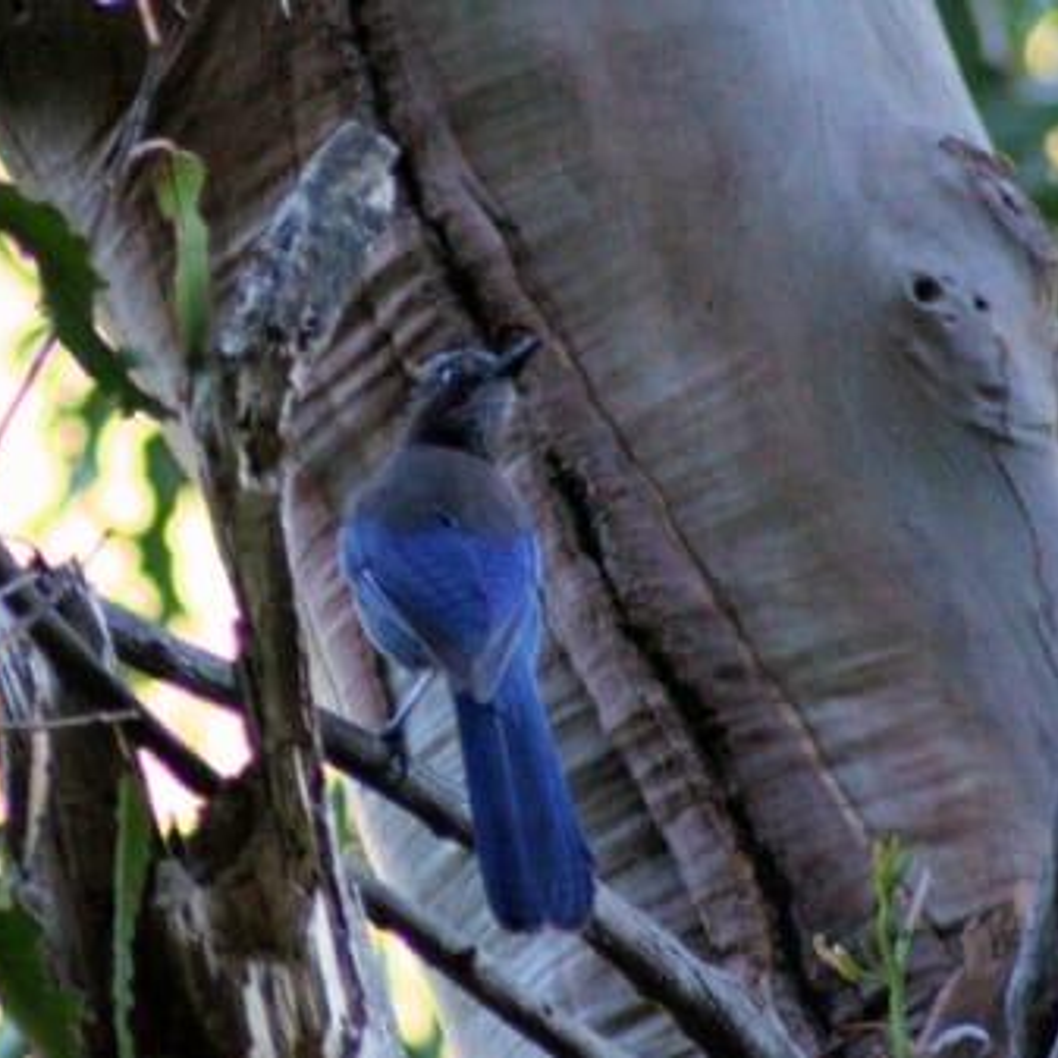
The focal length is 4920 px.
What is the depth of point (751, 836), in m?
2.186
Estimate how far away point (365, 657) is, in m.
2.479
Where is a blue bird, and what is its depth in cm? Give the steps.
Location: (472, 629)
Edges: (428, 359), (535, 924)
Size in pixels = sqrt((535 - 428)^2 + (924 - 359)^2) = 575 px
Physical size: about 28.8 cm
Distance = focal length * physical size / size in pixels = 4920 * 28.8 / 575 = 246.4 cm
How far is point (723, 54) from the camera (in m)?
2.320
